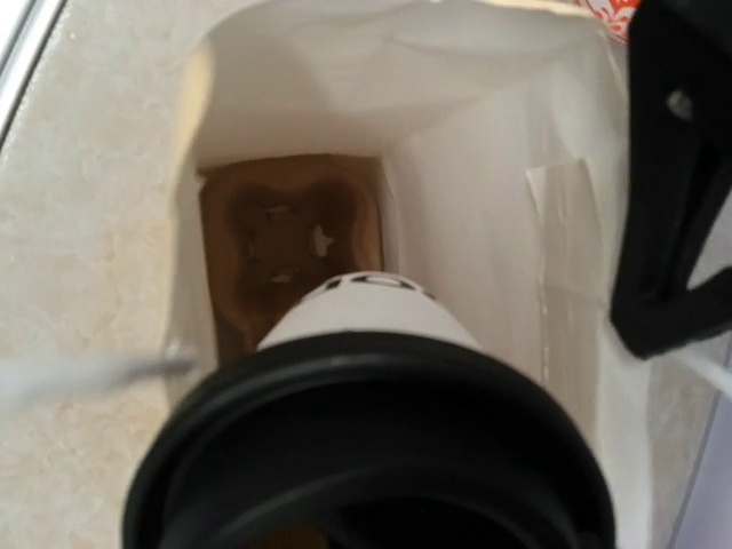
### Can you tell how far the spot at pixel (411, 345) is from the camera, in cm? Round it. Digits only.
9

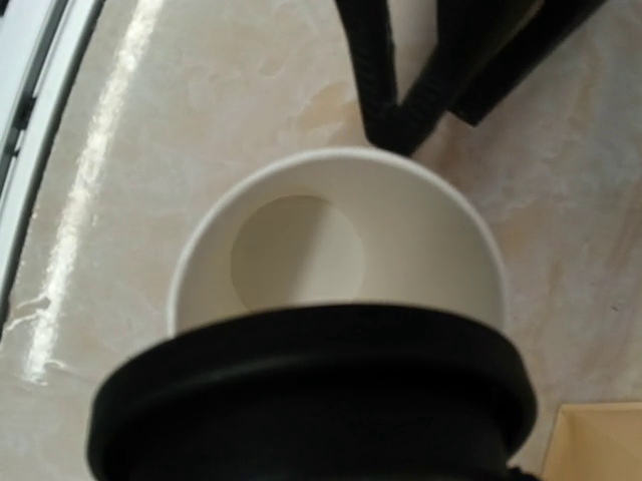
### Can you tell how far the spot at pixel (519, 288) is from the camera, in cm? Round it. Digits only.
25

